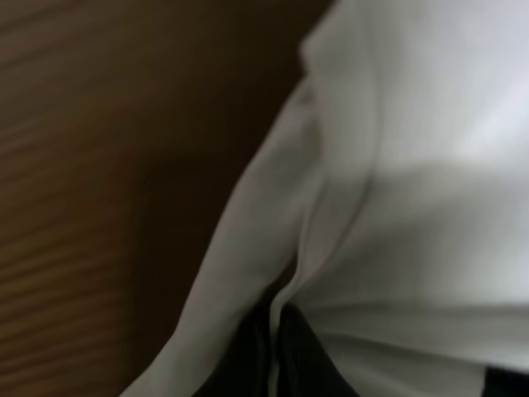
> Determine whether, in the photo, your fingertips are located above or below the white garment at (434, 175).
below
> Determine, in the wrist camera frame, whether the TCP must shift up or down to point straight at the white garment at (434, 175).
up
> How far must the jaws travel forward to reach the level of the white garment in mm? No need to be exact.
15
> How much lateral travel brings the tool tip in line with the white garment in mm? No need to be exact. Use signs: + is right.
42
